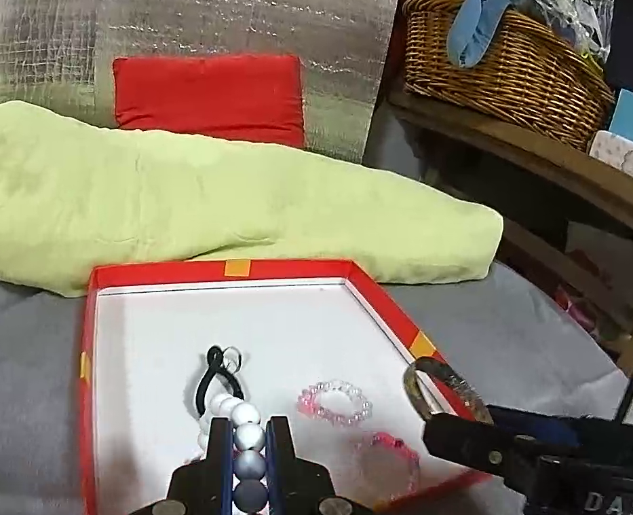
Tell me the distance from the viewpoint to the spot at pixel (359, 379). Answer in centimetres. Round it.
31 centimetres.

Please tell me the depth of the spot at pixel (558, 409) as seen from the camera. Answer in centimetres. Round it.
35 centimetres.

how far is the spot at pixel (295, 13) from the spot at pixel (325, 210) in real life
Answer in centimetres. Round it.
64 centimetres.

distance from camera to the spot at pixel (188, 483)? Answer in centimetres. Round it.
8 centimetres.

Nearer to camera: the spot at pixel (295, 13), or the spot at pixel (131, 179)?
The spot at pixel (131, 179).

The spot at pixel (131, 398) or the spot at pixel (325, 210), farther from camera?
The spot at pixel (325, 210).

